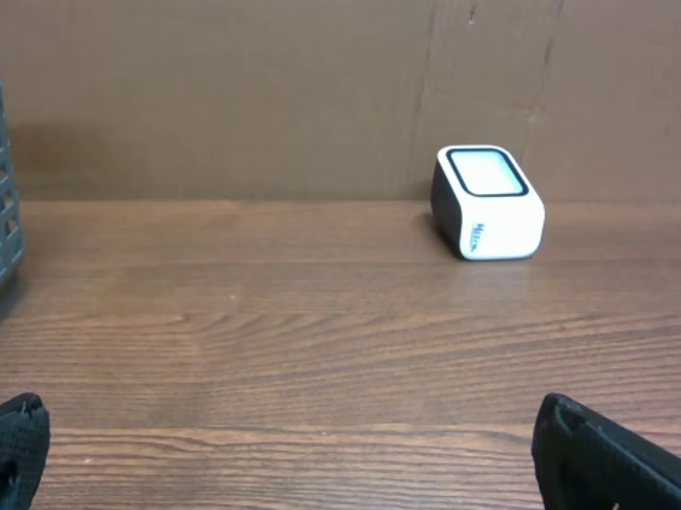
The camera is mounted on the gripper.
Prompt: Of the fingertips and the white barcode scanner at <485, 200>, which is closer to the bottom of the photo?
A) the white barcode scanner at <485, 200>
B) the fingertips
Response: B)

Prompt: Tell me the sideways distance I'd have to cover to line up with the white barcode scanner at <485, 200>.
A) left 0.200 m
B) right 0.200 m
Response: B)

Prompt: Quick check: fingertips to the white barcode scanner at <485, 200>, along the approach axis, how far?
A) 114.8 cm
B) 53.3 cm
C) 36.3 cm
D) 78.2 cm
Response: C)

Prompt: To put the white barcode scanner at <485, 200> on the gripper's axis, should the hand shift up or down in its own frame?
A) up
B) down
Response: B)

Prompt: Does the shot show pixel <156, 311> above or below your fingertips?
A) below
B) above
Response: B)

